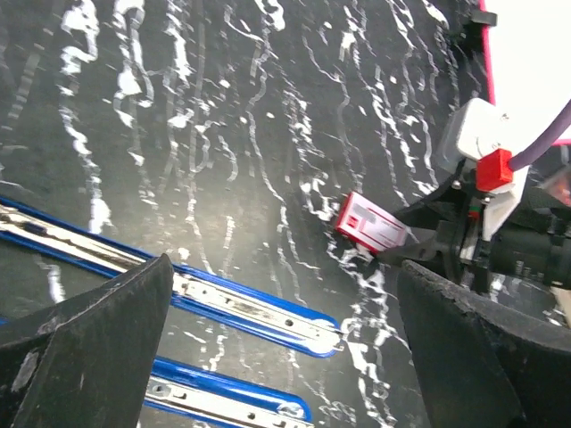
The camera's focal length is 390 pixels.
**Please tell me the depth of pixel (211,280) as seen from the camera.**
~29.7 cm

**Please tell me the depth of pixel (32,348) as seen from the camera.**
~7.0 cm

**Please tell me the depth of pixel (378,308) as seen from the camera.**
~36.6 cm

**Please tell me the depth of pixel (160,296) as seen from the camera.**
~13.7 cm

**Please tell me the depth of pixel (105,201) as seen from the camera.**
~29.2 cm

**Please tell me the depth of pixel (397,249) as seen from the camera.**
~34.3 cm

